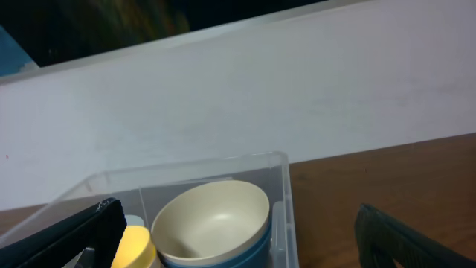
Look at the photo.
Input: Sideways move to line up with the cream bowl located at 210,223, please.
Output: Left by 4.3 cm
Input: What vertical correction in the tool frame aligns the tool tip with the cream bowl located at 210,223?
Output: Down by 23.3 cm
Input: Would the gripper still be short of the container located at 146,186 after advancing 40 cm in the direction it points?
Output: No
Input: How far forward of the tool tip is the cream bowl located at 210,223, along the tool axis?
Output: ~23.0 cm
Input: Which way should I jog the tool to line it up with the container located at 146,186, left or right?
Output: Left
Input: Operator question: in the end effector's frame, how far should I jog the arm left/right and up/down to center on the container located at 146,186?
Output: Left by 17.6 cm, down by 21.6 cm
